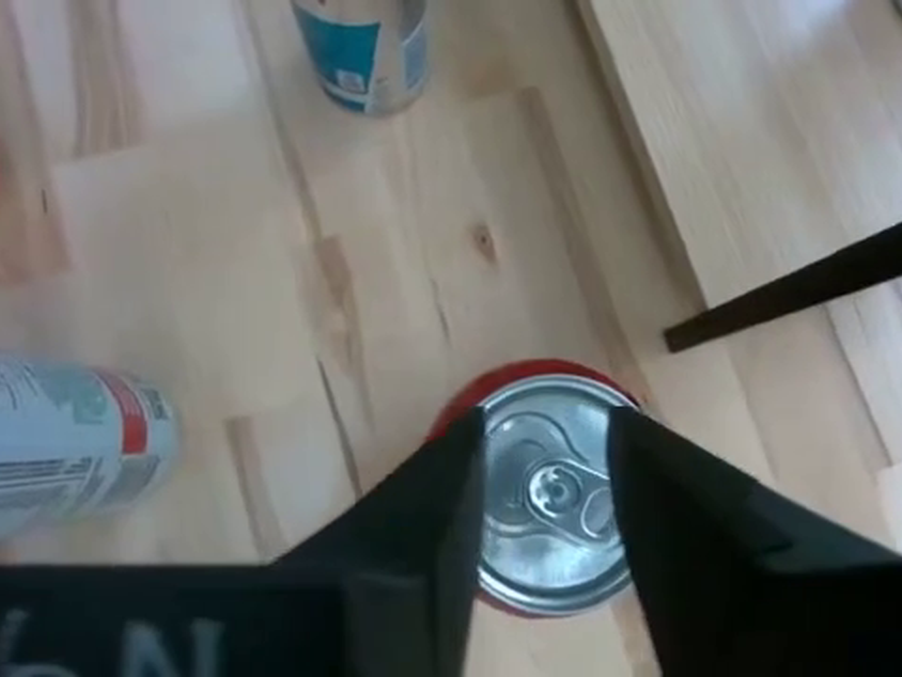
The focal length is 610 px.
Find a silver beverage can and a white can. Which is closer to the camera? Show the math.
Silver beverage can: pixel (365, 34), depth ≈ 22.2 cm
White can: pixel (40, 439), depth ≈ 16.1 cm
Compare the depths: 16.1 < 22.2
Closer to the camera: white can
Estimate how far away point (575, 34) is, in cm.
29.5
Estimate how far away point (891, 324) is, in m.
0.287
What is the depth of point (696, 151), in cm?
24.2
